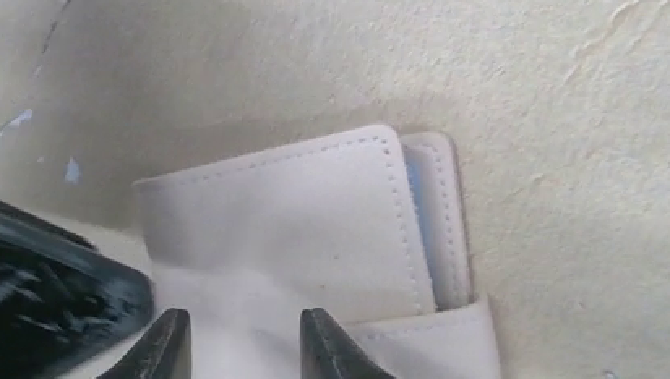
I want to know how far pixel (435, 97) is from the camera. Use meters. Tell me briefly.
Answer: The camera sees pixel (435, 97) at a depth of 0.176 m.
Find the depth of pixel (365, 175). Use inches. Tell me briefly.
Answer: In camera coordinates, pixel (365, 175) has a depth of 6.6 in.
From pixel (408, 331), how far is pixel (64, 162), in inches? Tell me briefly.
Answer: Between pixel (408, 331) and pixel (64, 162), the distance is 4.3 in.
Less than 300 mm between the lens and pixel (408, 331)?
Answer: Yes
